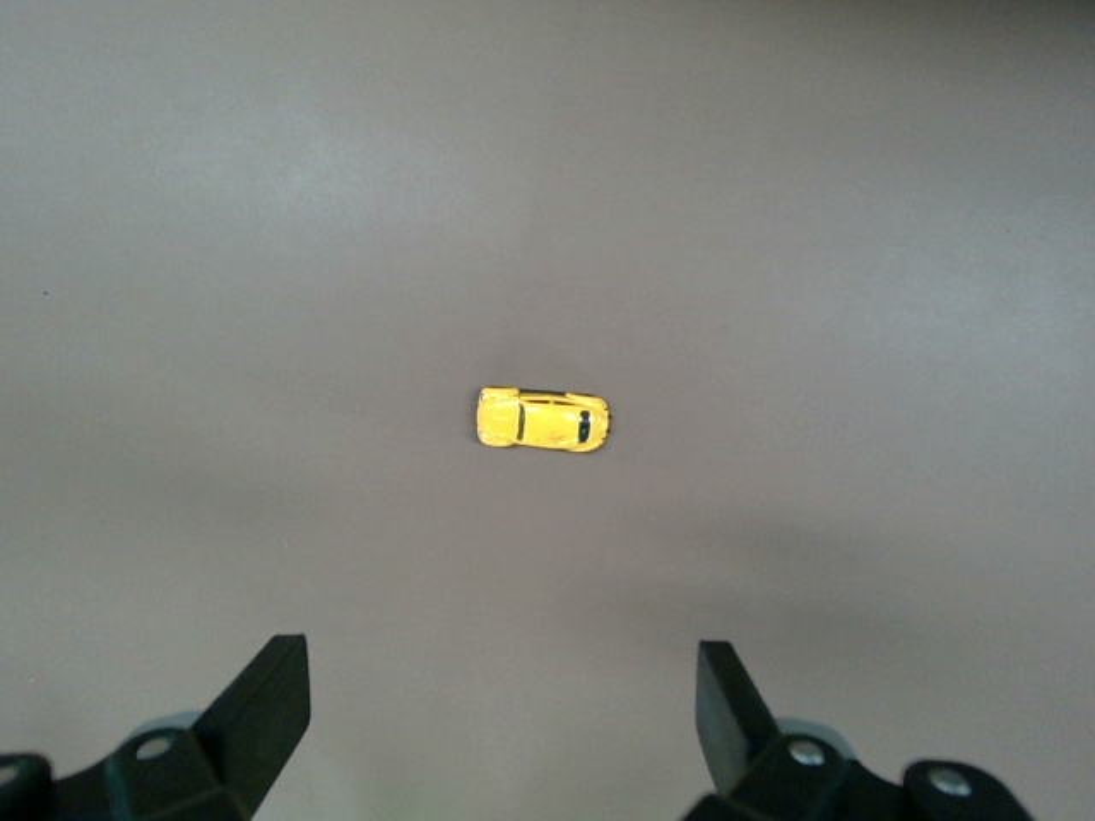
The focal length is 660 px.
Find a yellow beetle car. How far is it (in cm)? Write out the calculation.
Location: (553, 419)
Edge pixels: (477, 414), (608, 423)
Size in the image = √((608 - 477)² + (423 - 414)²) = 131 px
True size ≈ 10.5 cm
Distance from the camera = focal length × true size / size in the image = 660 × 10.5 / 131 = 52.9 cm
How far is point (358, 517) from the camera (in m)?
0.57
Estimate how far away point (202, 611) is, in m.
0.58
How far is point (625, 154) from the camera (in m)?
0.52
